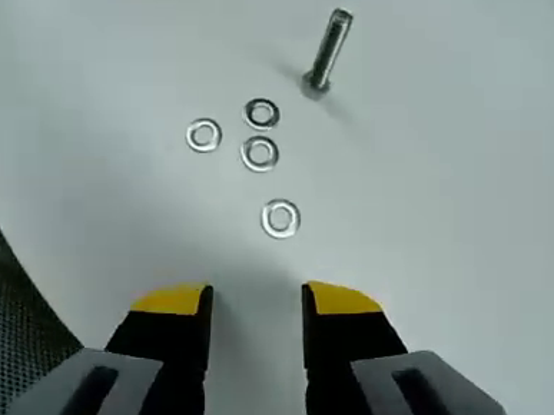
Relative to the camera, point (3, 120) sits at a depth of 14 cm.
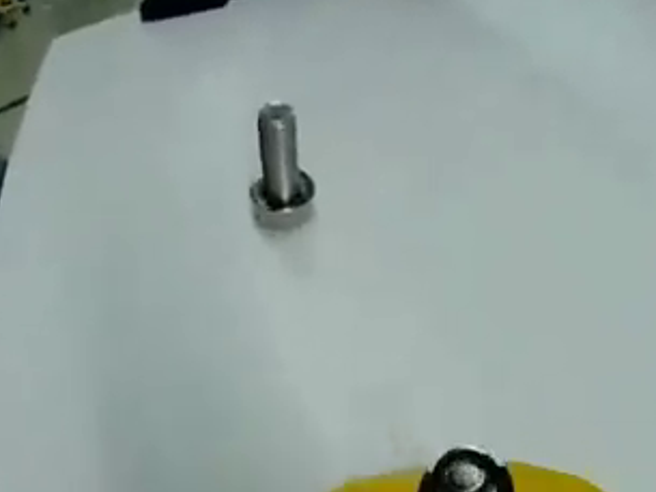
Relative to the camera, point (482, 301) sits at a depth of 22 cm.
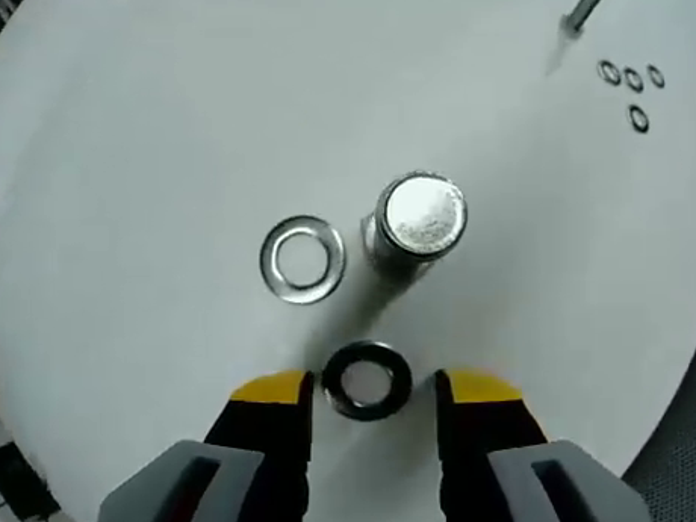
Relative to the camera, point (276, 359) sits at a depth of 13 cm.
